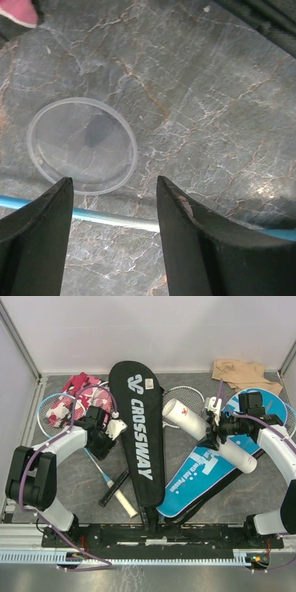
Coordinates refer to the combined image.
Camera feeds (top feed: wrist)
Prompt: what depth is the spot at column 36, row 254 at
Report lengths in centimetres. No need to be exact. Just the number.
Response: 7

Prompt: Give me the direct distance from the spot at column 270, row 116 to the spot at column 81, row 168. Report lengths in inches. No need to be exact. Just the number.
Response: 4

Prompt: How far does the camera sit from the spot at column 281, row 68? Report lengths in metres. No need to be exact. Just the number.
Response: 0.14

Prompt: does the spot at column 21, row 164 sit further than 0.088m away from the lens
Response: yes

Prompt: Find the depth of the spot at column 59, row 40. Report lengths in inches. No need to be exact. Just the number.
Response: 5

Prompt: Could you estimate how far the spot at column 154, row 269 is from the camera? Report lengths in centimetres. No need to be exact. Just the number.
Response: 22

